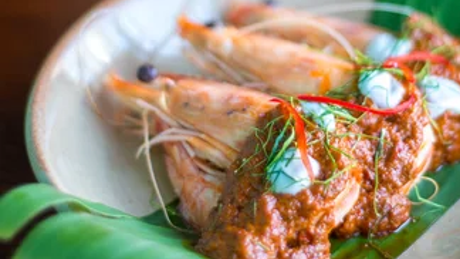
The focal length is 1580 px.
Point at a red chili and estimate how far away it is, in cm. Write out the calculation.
Location: (361, 107)
Opposite edges: (298, 98), (412, 106)
Apparent size = sqrt((412 - 298)^2 + (106 - 98)^2) = 114 px
Physical size ≈ 5.2 cm
Distance from the camera = focal length * physical size / apparent size = 1580 * 5.2 / 114 = 72.1 cm
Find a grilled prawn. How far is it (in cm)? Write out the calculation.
Location: (247, 171)
Opposite edges: (108, 77), (330, 254)
Apparent size = sqrt((330 - 108)^2 + (254 - 77)^2) = 284 px
Physical size ≈ 12.3 cm
Distance from the camera = focal length * physical size / apparent size = 1580 * 12.3 / 284 = 68.4 cm
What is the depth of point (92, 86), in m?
0.77
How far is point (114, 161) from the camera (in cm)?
73.9
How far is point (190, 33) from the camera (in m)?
0.80
